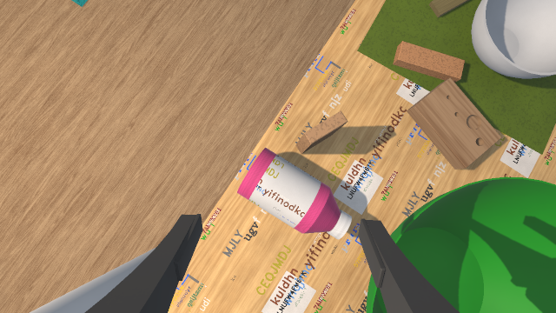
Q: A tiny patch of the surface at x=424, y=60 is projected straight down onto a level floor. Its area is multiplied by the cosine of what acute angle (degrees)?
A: 0
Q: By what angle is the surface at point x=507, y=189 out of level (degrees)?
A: 71
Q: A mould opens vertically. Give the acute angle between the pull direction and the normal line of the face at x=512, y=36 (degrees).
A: 2
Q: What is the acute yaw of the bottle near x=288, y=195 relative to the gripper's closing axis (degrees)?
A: 30
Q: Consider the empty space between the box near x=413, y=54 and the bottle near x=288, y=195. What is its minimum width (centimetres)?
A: 18.9
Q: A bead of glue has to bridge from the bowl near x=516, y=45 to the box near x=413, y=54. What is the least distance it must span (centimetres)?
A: 1.5
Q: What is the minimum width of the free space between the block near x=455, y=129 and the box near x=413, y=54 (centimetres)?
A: 0.6
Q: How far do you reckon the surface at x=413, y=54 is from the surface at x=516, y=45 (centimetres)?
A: 15.4
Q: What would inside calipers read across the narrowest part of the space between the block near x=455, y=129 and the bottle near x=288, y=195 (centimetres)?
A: 14.9
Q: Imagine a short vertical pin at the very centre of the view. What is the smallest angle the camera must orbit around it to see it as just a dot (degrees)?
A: 8
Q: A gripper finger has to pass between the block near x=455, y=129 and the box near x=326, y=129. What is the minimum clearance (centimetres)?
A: 10.6
